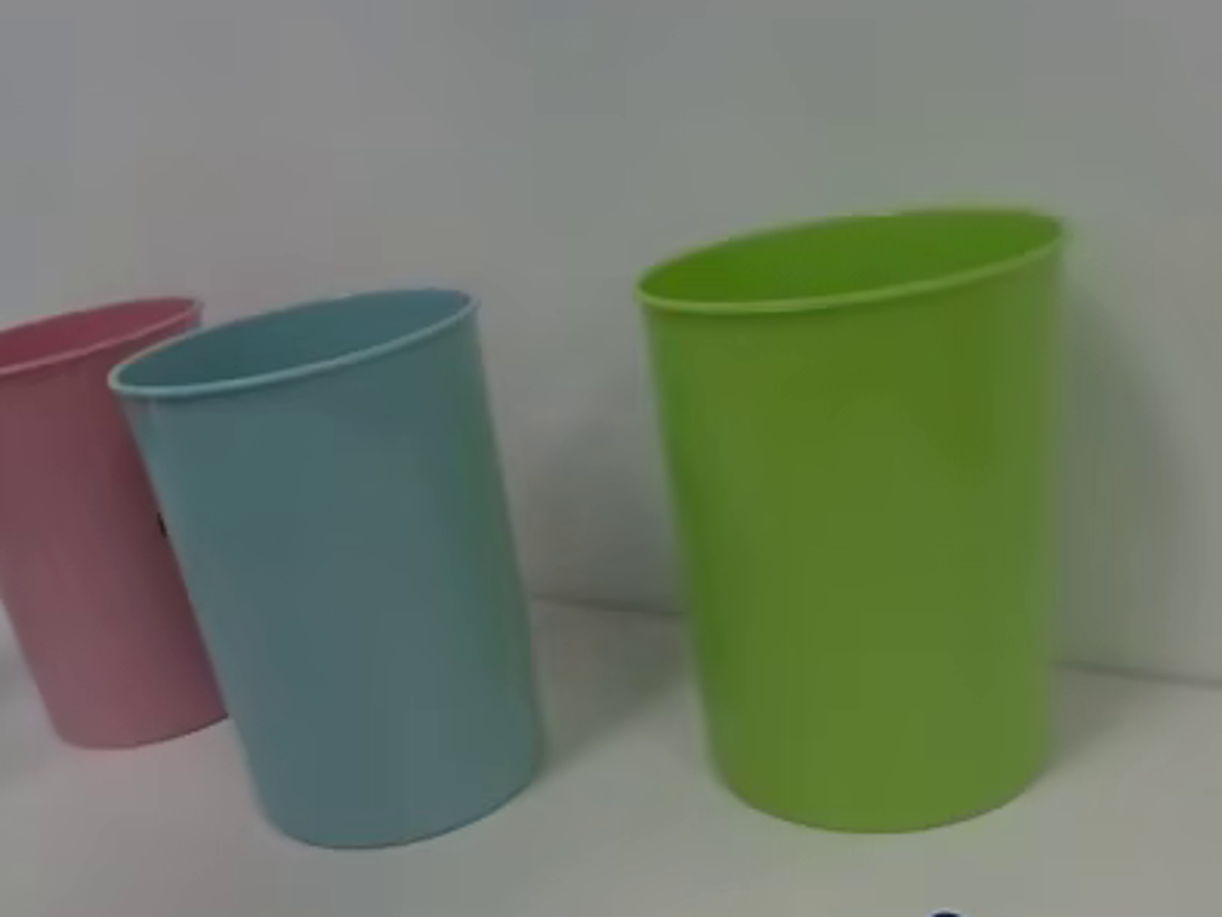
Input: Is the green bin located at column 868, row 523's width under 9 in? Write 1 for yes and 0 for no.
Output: 1
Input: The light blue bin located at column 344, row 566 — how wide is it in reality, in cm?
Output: 14.1 cm
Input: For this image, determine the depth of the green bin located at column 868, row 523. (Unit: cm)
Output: 41.6 cm
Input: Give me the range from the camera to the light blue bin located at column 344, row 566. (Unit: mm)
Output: 488 mm
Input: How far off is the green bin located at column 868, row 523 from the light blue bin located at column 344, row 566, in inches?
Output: 7.9 in
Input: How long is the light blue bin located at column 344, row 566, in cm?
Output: 26.7 cm
